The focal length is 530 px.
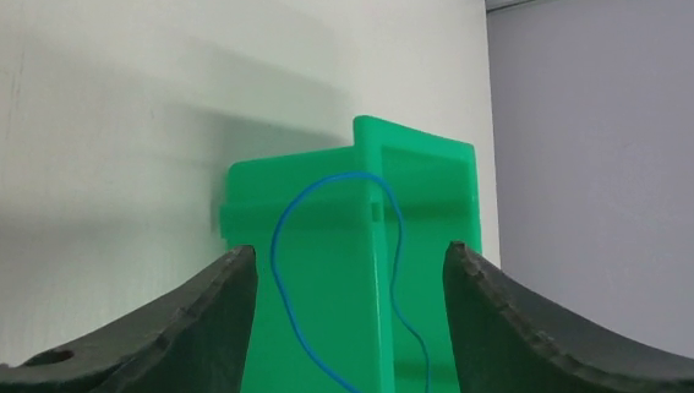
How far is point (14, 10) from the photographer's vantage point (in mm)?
166

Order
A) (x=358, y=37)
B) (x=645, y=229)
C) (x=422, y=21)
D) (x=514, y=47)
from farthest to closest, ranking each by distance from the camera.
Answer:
(x=514, y=47) → (x=645, y=229) → (x=422, y=21) → (x=358, y=37)

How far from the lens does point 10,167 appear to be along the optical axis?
0.162m

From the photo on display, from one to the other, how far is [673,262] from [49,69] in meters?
0.582

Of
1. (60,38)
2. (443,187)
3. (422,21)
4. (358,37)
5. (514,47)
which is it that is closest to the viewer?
(60,38)

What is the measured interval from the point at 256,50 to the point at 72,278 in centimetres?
14.0

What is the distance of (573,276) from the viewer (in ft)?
1.932

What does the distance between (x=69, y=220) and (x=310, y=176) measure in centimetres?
8.6

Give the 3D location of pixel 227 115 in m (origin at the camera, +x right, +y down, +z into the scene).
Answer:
(-0.055, -0.037, 0.243)

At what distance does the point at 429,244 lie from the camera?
0.295 metres

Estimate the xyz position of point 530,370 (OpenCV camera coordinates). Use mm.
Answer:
(26, 25, 76)

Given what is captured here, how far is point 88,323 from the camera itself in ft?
0.589

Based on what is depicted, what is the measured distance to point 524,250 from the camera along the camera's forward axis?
0.618m

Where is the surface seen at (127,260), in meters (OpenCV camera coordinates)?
(-0.080, 0.023, 0.194)

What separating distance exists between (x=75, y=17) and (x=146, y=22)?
0.098 feet

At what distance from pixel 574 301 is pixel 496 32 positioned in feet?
1.103

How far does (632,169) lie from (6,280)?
583 mm

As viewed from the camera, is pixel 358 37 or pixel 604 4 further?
pixel 604 4

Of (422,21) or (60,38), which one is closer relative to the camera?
(60,38)

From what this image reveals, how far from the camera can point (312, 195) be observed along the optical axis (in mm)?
207

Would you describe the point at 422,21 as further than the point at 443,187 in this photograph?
Yes

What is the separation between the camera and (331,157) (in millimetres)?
205

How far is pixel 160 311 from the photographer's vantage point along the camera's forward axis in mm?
96
